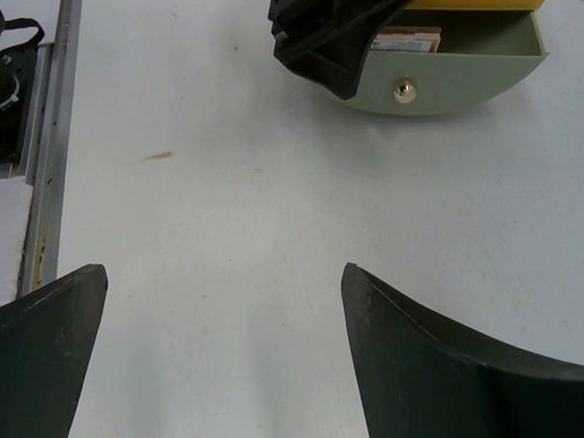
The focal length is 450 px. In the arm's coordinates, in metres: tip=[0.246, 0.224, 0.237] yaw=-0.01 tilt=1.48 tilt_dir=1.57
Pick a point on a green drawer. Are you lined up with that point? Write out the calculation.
Green drawer: pixel (482, 61)
Where the gripper would land if it went straight down: (251, 414)
Gap right in the image ≈ 0.204 m
Gap up in the image ≈ 0.265 m
Image right, in the arm's axes = (cos(yaw), sin(yaw)) = (cos(-0.01), sin(-0.01)) = (1.000, -0.010)
Image up, in the arm's axes = (-sin(yaw), cos(yaw)) = (0.010, 1.000)
Move = gap right × image right + gap up × image up = 0.204 × (1.000, -0.010) + 0.265 × (0.010, 1.000) = (0.207, 0.263) m
New position = tip + move = (0.246, 0.224) + (0.207, 0.263) = (0.453, 0.487) m
Distance to move = √(0.207² + 0.263²) = 0.335 m
Lined up (within 0.02 m)? 0.335 ≥ 0.02, so no
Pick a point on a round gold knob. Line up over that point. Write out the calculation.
Round gold knob: pixel (404, 93)
Where the gripper would land if it went straight down: (251, 414)
Gap right in the image ≈ 0.144 m
Gap up in the image ≈ 0.263 m
Image right, in the arm's axes = (cos(yaw), sin(yaw)) = (cos(-0.01), sin(-0.01)) = (1.000, -0.010)
Image up, in the arm's axes = (-sin(yaw), cos(yaw)) = (0.010, 1.000)
Move = gap right × image right + gap up × image up = 0.144 × (1.000, -0.010) + 0.263 × (0.010, 1.000) = (0.147, 0.262) m
New position = tip + move = (0.246, 0.224) + (0.147, 0.262) = (0.393, 0.486) m
Distance to move = √(0.147² + 0.262²) = 0.300 m
Lined up already (within 0.02 m)? 0.300 ≥ 0.02, so no
